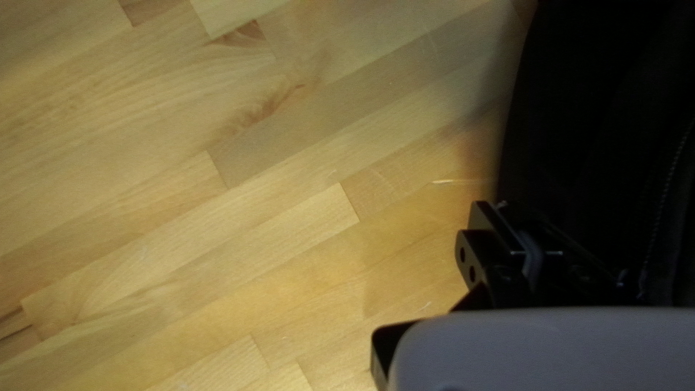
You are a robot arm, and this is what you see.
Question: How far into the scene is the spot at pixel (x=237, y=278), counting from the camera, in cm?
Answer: 23.6 cm

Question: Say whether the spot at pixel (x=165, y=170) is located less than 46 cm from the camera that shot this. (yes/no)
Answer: Yes

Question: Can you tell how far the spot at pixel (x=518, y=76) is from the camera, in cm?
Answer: 23.2 cm

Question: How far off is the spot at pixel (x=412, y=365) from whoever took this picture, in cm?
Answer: 7.2 cm

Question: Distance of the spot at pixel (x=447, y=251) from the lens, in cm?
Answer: 24.2 cm

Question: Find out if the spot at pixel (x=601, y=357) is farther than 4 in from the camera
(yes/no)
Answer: No

